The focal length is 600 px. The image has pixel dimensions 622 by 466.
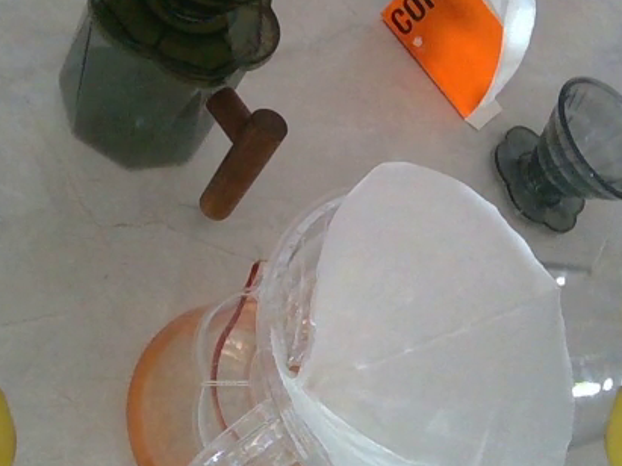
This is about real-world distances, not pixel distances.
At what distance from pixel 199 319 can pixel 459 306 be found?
18.4 cm

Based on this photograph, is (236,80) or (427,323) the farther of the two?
(236,80)

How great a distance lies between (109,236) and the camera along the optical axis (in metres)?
0.32

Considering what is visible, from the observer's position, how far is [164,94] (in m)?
0.28

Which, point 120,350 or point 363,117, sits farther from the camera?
point 363,117

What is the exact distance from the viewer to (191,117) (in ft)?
0.99

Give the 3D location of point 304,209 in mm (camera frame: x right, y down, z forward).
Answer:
(-4, -16, 386)

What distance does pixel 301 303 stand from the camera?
0.16 m

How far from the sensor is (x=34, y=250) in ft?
0.98

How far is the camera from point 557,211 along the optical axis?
488mm

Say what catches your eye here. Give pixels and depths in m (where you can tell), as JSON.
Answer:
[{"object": "white paper coffee filter", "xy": [433, 330], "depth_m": 0.169}, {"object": "orange carafe", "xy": [167, 406], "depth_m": 0.301}, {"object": "clear dripper", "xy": [235, 457]}]

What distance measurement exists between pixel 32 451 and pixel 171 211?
13.9cm

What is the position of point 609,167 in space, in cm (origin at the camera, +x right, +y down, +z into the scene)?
(24.1, -5.4, 47.8)

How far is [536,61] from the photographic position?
1.919 feet

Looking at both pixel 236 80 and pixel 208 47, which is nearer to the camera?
pixel 208 47

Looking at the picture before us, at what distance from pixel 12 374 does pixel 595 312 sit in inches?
16.51

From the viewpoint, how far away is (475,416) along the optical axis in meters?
0.17
